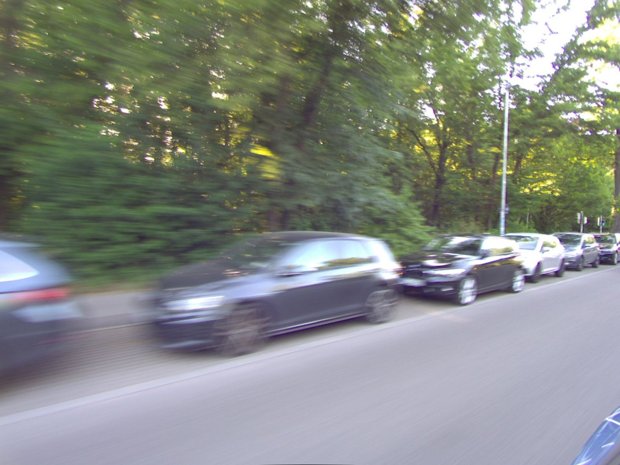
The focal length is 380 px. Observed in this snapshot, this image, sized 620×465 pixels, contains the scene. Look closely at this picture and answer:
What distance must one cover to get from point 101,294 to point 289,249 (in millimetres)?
4535

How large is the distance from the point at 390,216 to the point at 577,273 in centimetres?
675

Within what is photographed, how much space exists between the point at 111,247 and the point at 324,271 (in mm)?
5174

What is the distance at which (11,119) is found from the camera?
9.83 m

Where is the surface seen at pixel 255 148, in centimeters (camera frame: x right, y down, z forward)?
(-156, -230, 1091)

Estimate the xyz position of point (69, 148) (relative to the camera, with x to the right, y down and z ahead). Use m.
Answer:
(-5.35, -1.80, 8.53)

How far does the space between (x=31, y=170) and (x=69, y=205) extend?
924 mm

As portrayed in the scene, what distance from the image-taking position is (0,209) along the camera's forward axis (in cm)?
1256

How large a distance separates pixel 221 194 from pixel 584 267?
46.8 feet

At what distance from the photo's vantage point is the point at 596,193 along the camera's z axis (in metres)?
42.3

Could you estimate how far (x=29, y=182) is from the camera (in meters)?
8.46

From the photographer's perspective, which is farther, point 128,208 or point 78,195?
point 128,208

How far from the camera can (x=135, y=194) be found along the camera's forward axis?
28.7ft

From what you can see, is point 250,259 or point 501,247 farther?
point 501,247

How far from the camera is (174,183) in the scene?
8.80m

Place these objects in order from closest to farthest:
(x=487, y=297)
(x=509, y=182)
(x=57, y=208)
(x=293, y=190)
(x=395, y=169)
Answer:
(x=57, y=208) < (x=487, y=297) < (x=293, y=190) < (x=509, y=182) < (x=395, y=169)

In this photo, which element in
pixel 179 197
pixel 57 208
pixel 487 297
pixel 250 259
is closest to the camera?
pixel 250 259

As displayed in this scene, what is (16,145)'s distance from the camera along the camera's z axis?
1013 centimetres

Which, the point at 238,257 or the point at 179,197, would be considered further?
the point at 179,197

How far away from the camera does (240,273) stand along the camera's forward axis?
194 inches

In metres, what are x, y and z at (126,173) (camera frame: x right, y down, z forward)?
(-4.18, -1.30, 8.72)

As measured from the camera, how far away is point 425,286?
813cm

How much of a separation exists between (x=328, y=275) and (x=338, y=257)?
0.36 meters
